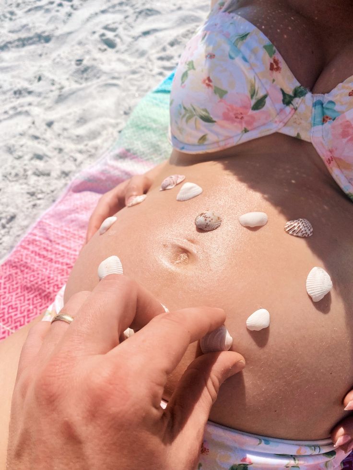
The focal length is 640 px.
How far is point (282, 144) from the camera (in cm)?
62.2
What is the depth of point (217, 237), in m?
0.551
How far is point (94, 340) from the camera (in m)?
0.405
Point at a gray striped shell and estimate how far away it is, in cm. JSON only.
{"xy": [216, 340], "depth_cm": 49.4}
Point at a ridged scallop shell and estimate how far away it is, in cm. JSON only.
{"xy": [318, 283], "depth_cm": 52.1}
